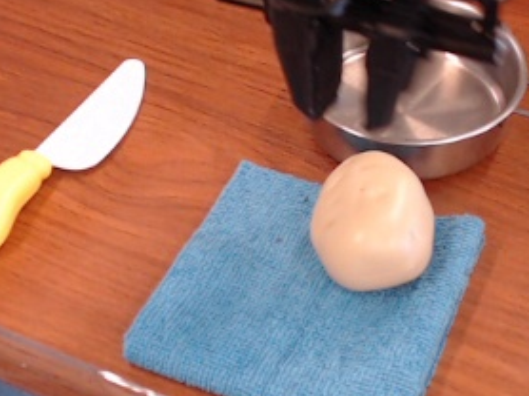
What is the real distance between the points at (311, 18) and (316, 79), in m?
0.029
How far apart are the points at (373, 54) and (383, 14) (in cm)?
1.3
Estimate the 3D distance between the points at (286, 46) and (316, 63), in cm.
1.4
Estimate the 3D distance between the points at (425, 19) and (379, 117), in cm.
4.2
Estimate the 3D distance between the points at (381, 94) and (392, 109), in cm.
0.7
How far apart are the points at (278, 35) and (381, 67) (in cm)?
3.7
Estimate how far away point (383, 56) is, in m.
0.381
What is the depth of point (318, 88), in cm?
41.3
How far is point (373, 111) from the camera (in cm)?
40.2
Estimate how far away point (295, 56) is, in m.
0.397
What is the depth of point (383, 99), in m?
0.396
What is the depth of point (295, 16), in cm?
38.4
